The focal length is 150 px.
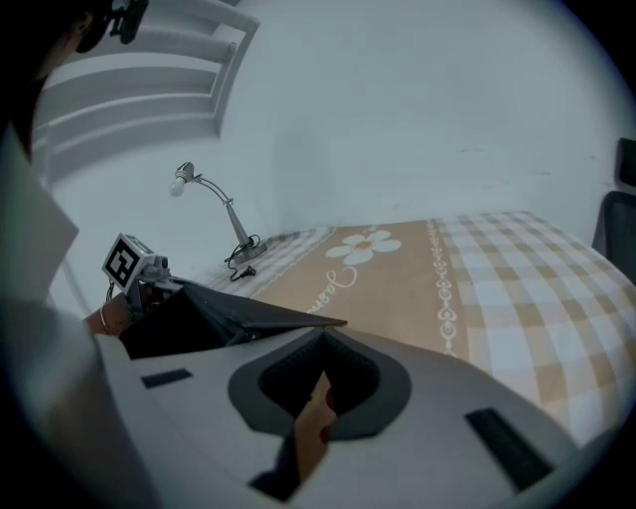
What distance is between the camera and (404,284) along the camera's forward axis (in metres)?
0.18

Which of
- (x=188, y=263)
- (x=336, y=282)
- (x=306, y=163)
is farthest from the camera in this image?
(x=188, y=263)

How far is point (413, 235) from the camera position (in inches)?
12.42

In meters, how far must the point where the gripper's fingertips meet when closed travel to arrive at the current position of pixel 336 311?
0.08

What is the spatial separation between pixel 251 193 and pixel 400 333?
838 mm

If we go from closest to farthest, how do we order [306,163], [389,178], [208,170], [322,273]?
[322,273] → [389,178] → [306,163] → [208,170]

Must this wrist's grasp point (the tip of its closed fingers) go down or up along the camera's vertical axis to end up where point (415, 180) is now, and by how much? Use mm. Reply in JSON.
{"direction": "up", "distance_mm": 262}

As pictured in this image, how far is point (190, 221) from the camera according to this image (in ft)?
1.93

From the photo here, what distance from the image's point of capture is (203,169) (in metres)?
0.62

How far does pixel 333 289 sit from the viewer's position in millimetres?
227

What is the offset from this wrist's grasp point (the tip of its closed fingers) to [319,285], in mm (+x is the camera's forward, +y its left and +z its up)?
(144, -3, -2)

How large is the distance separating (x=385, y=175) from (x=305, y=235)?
0.36 m

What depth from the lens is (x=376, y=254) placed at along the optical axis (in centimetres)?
28.7

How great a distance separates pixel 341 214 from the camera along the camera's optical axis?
1.737 feet

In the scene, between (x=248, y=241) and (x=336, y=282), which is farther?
(x=248, y=241)

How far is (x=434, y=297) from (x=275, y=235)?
71.8cm

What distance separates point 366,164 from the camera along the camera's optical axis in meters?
0.41

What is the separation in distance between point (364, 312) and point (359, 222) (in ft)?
1.30

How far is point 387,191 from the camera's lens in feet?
1.37

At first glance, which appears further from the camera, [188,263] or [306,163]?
[188,263]

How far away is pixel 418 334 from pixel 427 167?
0.43m

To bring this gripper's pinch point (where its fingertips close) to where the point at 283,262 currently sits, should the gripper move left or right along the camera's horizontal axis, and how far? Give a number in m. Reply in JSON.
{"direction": "left", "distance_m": 0.099}

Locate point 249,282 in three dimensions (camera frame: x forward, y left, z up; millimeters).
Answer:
(350, 181, -74)

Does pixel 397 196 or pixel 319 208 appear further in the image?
pixel 319 208

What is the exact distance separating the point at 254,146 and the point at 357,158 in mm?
492

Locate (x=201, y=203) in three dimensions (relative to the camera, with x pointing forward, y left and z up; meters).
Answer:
(0.626, 0.623, 0.259)

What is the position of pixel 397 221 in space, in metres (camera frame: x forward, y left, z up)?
(0.440, -0.238, 0.103)
